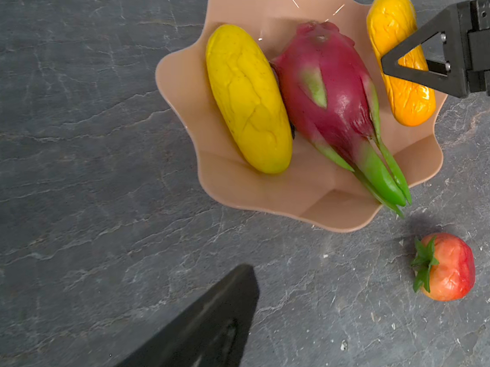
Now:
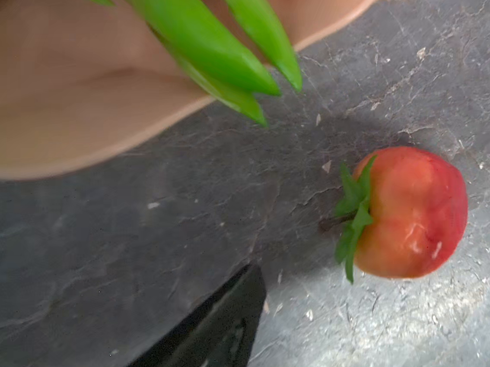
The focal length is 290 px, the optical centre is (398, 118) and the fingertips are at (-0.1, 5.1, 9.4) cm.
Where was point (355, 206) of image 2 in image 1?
[427, 258]
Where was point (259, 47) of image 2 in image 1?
[399, 187]
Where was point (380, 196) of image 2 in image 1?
[437, 255]
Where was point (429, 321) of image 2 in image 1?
[456, 341]
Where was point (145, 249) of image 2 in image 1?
[321, 278]
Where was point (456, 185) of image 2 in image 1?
[470, 254]
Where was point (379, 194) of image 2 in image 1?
[437, 254]
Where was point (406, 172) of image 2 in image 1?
[449, 244]
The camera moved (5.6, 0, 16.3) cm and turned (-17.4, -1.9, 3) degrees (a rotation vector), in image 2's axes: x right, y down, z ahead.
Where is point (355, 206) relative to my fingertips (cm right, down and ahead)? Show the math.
In image 1: (427, 258)
Lens distortion: small
Corrected for the turn = (427, 258) rotated by (17.4, 1.9, -3) degrees = (438, 159)
Parallax in x = 438 - 355 = 83 px
Pixels from centre = 438 - 398 = 40 px
Depth = (focal length · move right - pixels from centre · move ahead) / parallax = (290 · 5.6 - 40 · 16.3) / 83 = (1624 - 652) / 83 = 972 / 83 = 11.7 cm
Right of the camera ≈ -1.7 cm
Down from the camera ≈ 3.3 cm
From the fingertips = (right, down, depth) - fingertips = (-1.7, 3.3, 11.7) - (-0.1, 5.1, 9.4) = (-1.6, -1.8, 2.3) cm
Between the fingers? no
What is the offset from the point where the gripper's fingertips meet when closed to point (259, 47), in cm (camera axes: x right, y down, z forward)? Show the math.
In image 1: (399, 187)
Lens distortion: small
Corrected for the turn = (399, 187) rotated by (17.4, 1.9, -3) degrees = (410, 97)
Parallax in x = 410 - 259 = 151 px
Pixels from centre = 410 - 398 = 12 px
Depth = (focal length · move right - pixels from centre · move ahead) / parallax = (290 · 5.6 - 12 · 16.3) / 151 = (1624 - 195.6) / 151 = 1428.4 / 151 = 9.5 cm
Right of the camera = (x - centre x) · depth / focal length = (259 - 398) · 9.5 / 290 = -4.6 cm
Down from the camera = (y - centre y) · depth / focal length = (47 - 118) · 9.5 / 290 = -2.3 cm
From the fingertips = (right, down, depth) - fingertips = (-4.6, -2.3, 9.5) - (-0.1, 5.1, 9.4) = (-4.5, -7.4, 0.1) cm
Between the fingers? no
